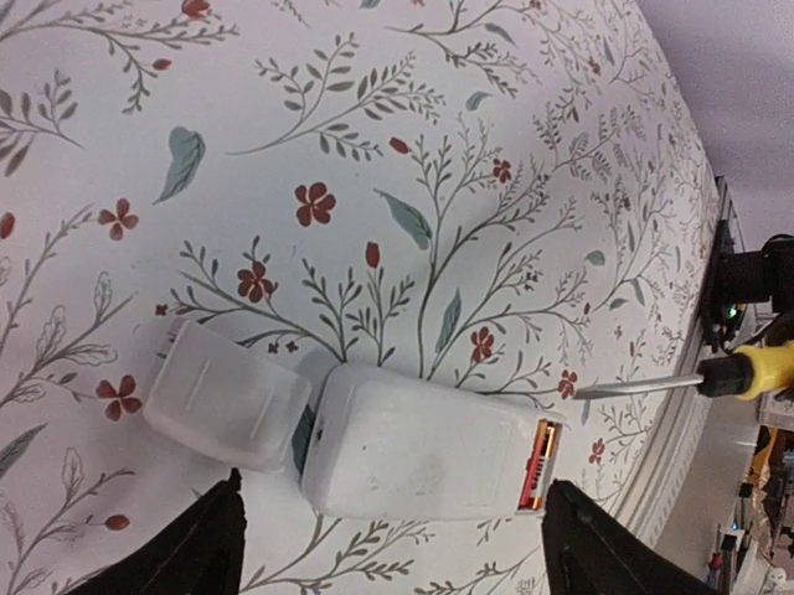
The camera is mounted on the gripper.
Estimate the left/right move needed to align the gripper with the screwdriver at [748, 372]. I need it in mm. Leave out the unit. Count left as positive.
-115

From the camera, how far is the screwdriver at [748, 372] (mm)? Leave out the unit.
102

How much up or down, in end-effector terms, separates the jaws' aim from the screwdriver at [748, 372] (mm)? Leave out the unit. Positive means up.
19

